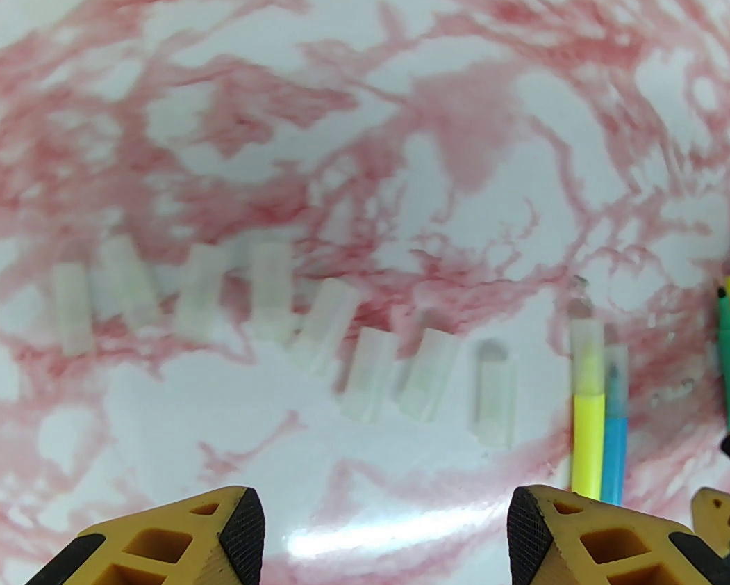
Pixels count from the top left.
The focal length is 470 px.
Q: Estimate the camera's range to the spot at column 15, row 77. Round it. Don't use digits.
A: sixteen centimetres
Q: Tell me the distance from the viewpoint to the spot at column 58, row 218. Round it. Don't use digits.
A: seventeen centimetres
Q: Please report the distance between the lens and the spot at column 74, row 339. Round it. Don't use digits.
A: seventeen centimetres
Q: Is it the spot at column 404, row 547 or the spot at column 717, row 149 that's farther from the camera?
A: the spot at column 717, row 149
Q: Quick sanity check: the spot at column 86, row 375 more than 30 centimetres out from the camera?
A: no
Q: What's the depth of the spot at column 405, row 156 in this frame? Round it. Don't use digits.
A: nineteen centimetres
